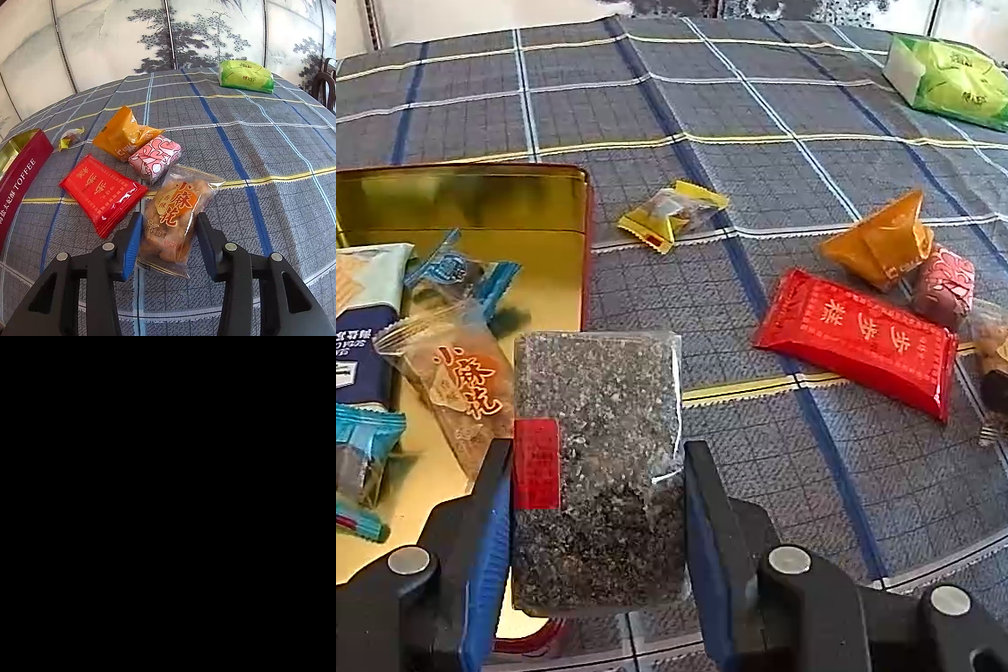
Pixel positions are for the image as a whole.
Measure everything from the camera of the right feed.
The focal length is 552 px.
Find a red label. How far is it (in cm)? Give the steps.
Position in the image: (537, 464)
Endpoints: (536, 418), (536, 509)
Size in the image = 509 - 418 = 91 px
Real size ~ 1.9 cm
Depth = focal length * real size / size in the image = 552 * 1.9 / 91 = 11.5 cm
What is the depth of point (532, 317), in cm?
28.7
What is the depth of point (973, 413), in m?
0.243
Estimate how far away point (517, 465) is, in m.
0.108
